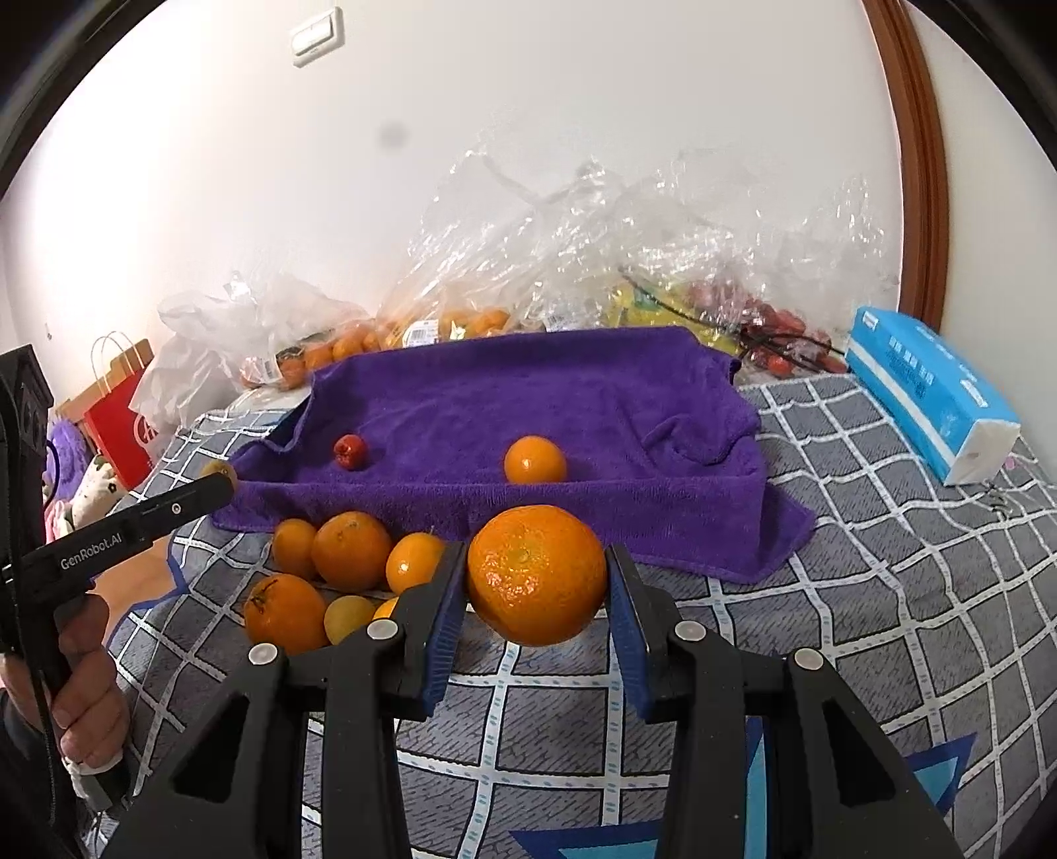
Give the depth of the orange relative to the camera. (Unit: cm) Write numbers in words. Ten centimetres
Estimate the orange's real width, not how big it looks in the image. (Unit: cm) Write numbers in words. Four centimetres
